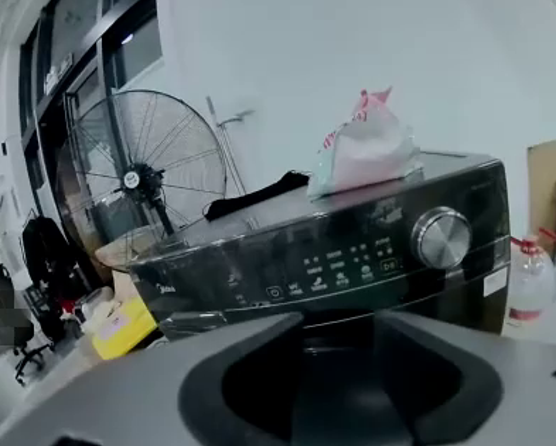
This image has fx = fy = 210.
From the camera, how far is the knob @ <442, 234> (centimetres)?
about 16.7 cm
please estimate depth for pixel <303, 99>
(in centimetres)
about 86.0 cm
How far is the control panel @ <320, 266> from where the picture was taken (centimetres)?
about 23.1 cm
